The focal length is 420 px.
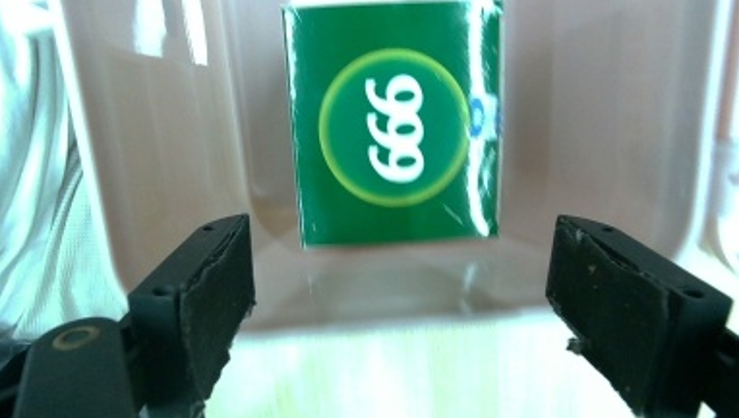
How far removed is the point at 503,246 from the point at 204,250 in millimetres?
200

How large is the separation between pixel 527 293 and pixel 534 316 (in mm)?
17

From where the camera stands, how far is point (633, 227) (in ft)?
0.816

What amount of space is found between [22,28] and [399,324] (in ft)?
0.924

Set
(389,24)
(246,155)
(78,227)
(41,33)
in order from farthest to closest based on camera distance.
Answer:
(78,227) > (41,33) > (246,155) > (389,24)

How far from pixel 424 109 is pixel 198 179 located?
0.458 feet

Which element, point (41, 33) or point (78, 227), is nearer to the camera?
point (41, 33)

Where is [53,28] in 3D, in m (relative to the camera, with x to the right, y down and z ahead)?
(-0.192, -0.110, 0.251)

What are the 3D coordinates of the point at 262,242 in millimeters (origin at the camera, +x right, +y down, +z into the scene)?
(-61, 19, 237)

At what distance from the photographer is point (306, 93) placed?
14.2 centimetres

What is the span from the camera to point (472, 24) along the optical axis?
0.139m

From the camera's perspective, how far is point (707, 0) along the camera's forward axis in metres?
0.220

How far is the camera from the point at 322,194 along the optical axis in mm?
151

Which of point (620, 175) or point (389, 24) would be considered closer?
point (389, 24)

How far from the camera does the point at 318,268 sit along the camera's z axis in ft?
0.795

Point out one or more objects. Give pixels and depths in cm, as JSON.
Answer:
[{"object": "green pack", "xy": [393, 120], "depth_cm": 14.6}]

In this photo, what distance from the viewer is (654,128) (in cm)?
23.6

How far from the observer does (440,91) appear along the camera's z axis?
145 mm
